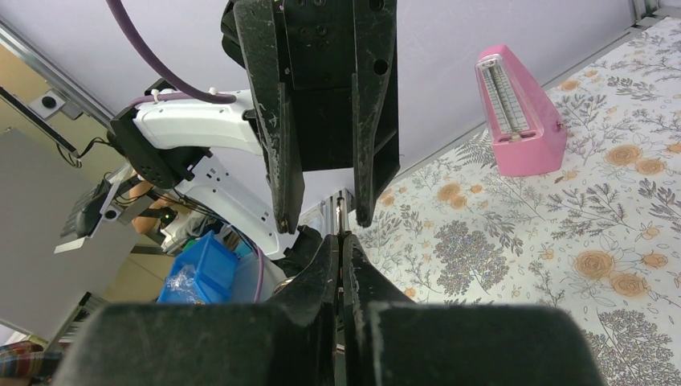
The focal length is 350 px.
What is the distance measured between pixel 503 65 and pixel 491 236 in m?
0.248

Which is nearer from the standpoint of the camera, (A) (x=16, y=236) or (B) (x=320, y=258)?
(B) (x=320, y=258)

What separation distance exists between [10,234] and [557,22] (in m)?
2.582

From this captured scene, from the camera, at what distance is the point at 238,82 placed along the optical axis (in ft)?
2.429

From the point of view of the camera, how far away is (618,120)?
20.68 inches

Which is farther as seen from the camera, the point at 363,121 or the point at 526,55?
the point at 526,55

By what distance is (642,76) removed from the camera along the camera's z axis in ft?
1.816

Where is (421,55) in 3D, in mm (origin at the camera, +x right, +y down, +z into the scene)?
(163, -299, 730)

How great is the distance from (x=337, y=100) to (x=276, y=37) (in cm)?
4.7

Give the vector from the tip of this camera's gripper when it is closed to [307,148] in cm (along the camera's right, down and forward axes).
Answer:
(-2.1, -4.8, 6.6)

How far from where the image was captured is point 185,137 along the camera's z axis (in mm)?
413

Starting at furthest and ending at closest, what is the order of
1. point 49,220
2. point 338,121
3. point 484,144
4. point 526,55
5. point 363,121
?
point 49,220 → point 526,55 → point 484,144 → point 338,121 → point 363,121

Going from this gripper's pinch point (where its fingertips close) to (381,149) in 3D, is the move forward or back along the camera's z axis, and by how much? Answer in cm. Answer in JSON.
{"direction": "forward", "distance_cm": 5.7}

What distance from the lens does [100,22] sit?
2.174ft

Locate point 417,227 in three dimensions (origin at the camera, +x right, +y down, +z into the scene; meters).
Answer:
(0.135, 0.056, 0.642)

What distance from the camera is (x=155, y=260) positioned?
8.806 ft

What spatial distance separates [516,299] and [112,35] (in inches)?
33.30

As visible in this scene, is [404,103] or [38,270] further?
[38,270]

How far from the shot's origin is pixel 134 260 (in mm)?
2510

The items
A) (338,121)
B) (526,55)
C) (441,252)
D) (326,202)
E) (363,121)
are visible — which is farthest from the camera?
(326,202)

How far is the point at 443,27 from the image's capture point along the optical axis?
0.700 metres

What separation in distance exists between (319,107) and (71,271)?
8.156 ft

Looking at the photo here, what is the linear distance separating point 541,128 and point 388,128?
1.369ft

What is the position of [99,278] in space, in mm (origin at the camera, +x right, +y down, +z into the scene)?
(-1530, 512, 2157)

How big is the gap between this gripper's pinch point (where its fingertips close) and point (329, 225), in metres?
0.688

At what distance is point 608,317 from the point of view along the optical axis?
1.199 feet

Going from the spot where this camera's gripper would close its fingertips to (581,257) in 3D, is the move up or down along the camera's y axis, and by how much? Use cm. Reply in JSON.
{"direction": "down", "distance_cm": 5.6}
